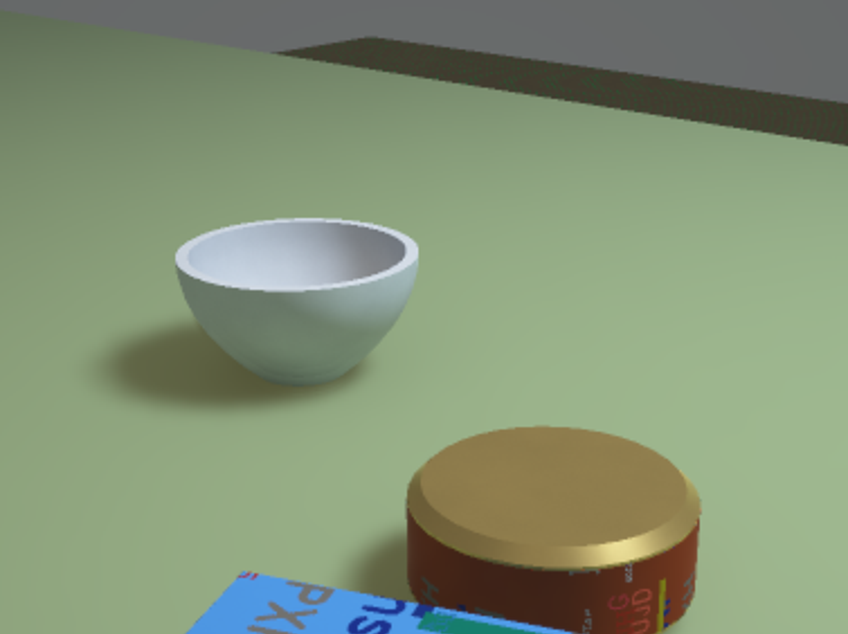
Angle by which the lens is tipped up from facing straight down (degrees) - 70 deg
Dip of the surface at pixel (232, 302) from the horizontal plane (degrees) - 82 deg
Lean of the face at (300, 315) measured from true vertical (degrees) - 13 deg
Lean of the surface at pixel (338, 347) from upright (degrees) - 34 deg
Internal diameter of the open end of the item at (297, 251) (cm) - 8.8 centimetres
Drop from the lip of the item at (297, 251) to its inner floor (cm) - 4.3 centimetres
